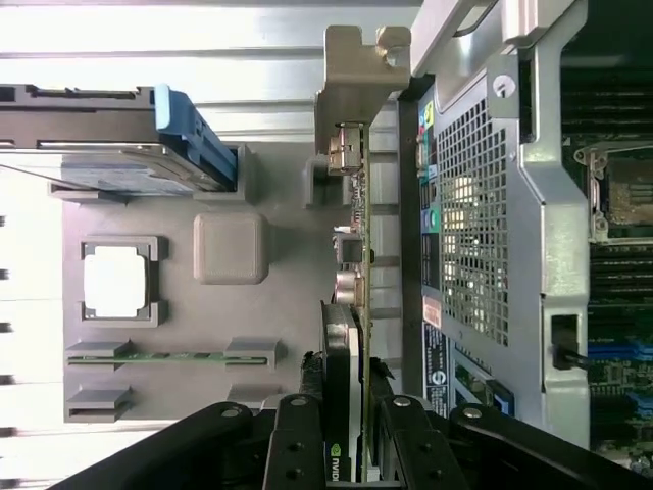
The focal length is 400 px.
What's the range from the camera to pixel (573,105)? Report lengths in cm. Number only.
29.1
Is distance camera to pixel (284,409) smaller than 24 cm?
Yes
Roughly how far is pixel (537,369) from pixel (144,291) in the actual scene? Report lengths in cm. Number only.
24.6
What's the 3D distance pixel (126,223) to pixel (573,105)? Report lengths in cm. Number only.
34.0
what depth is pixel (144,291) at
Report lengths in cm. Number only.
28.1
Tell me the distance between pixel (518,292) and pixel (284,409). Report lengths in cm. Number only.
10.8
